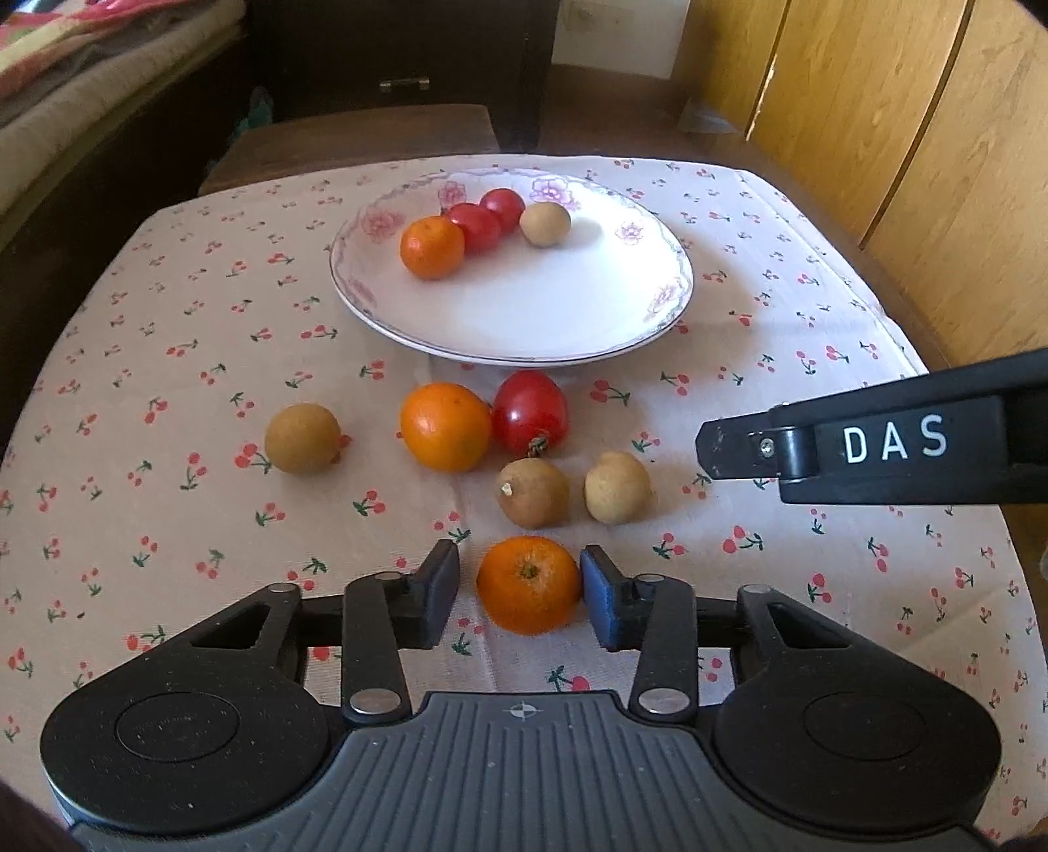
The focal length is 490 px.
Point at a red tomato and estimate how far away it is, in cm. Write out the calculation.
Pixel: (529, 411)
Edges: (491, 417), (567, 409)
Apparent size = sqrt((567 - 491)**2 + (417 - 409)**2) = 76 px
Real size ~ 2.9 cm
Distance from the camera = focal length * real size / apparent size = 490 * 2.9 / 76 = 18.7 cm
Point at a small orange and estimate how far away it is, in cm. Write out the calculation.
Pixel: (529, 585)
Edges: (529, 535), (529, 635)
Apparent size = 635 - 535 = 100 px
Real size ~ 3.3 cm
Distance from the camera = focal length * real size / apparent size = 490 * 3.3 / 100 = 16.2 cm
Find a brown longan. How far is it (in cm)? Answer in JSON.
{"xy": [544, 225], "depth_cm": 26.3}
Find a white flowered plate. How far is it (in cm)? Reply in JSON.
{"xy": [590, 315], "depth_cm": 24.6}
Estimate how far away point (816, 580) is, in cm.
17.7
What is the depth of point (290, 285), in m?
0.254
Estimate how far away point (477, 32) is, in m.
0.658
